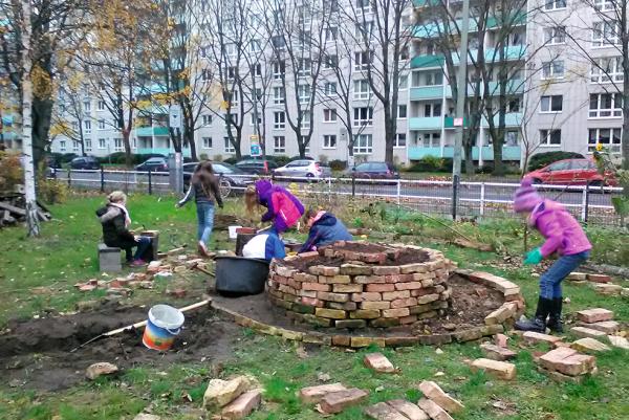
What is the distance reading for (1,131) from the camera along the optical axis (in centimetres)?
1872

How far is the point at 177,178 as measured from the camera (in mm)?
20484

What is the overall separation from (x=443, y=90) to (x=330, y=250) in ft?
143

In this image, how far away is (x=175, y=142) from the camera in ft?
123

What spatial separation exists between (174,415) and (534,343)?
3.37 m

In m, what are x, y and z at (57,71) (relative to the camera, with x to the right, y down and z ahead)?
(-7.34, -3.95, 15.75)

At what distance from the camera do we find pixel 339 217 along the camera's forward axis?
13180 mm

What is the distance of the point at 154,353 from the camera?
510 cm

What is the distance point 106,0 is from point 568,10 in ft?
118

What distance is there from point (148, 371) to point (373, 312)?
2.12 m

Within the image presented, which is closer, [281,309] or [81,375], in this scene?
[81,375]

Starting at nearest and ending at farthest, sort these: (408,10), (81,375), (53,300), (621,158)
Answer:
(81,375)
(53,300)
(621,158)
(408,10)

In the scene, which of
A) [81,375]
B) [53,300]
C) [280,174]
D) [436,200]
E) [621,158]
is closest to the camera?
[81,375]

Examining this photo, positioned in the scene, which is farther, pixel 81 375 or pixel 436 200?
pixel 436 200

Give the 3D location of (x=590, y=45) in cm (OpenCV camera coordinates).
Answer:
(2017, -1202, 4031)

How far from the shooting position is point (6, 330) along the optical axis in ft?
19.1

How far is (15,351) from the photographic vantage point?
5316 mm

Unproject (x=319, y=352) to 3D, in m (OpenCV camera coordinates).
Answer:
(0.04, 1.31, 5.08)

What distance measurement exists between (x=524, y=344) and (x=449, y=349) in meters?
0.77

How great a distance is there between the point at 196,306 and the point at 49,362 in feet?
5.51

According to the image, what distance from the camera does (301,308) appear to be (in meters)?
5.59

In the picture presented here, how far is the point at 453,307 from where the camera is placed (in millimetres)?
6000
